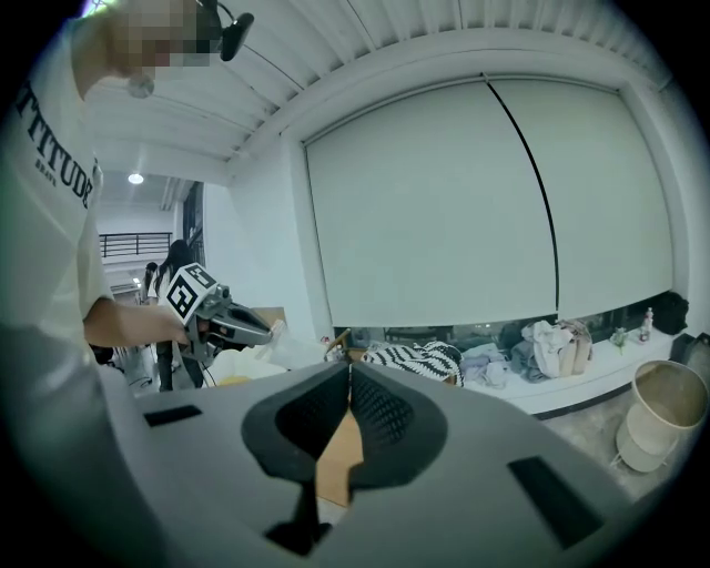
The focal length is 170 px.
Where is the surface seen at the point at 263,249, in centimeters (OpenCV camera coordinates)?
(-89.0, -32.0, 154.7)

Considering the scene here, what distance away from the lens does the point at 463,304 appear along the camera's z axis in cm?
99.6

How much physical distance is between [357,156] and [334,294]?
117.2 cm

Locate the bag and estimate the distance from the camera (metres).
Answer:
(280, 346), 0.279 metres

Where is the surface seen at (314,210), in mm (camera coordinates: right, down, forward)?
(-352, -647, 1450)

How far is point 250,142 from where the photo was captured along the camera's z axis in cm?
137.4

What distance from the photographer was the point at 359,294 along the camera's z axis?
134.0 centimetres

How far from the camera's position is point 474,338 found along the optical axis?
1.228 meters

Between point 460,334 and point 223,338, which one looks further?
point 460,334

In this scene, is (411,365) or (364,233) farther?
(364,233)

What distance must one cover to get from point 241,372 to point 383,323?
56.38 inches

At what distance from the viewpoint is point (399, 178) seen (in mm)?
1074

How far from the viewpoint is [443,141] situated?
35.02 inches

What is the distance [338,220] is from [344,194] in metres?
0.216

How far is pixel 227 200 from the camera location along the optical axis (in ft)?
6.158

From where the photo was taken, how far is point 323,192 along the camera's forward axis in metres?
1.379

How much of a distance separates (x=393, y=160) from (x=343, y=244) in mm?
756

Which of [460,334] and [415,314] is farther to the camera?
[460,334]
